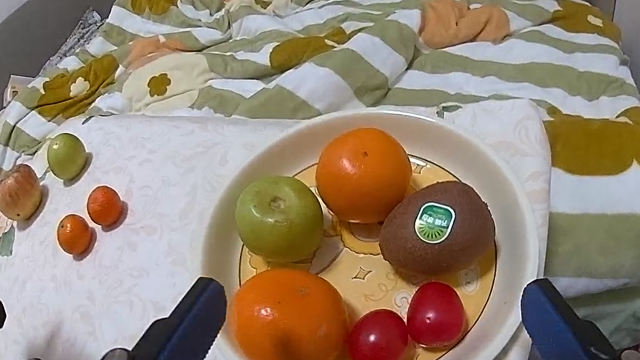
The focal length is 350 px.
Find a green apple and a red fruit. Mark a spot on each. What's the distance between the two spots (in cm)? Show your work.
Green apple: at (278, 215), depth ≈ 18.3 cm
Red fruit: at (435, 321), depth ≈ 15.9 cm
Difference in the image plane ≈ 9.4 cm
Depth difference = 18.3 - 15.9 = 2.4 cm
Distance = √(difference in the image plane² + depth difference²) = √(9.4² + 2.4²) = 9.7 cm
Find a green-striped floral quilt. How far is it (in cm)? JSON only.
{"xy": [313, 38], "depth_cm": 70.2}
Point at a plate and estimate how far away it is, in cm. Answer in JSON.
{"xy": [442, 152], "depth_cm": 24.2}
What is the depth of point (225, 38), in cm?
86.5
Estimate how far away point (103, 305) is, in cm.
20.8
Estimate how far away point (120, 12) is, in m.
0.90
